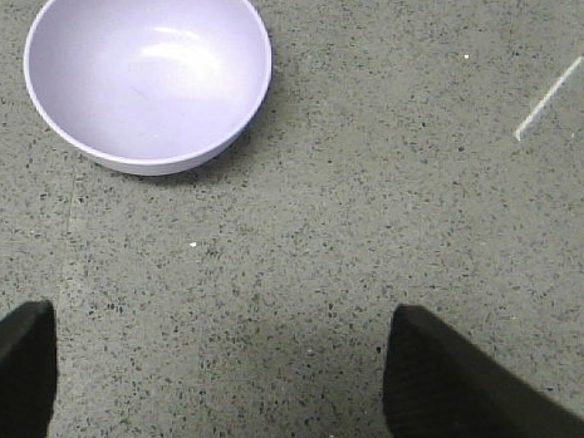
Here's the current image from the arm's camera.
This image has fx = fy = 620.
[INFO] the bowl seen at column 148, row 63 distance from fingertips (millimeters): 296
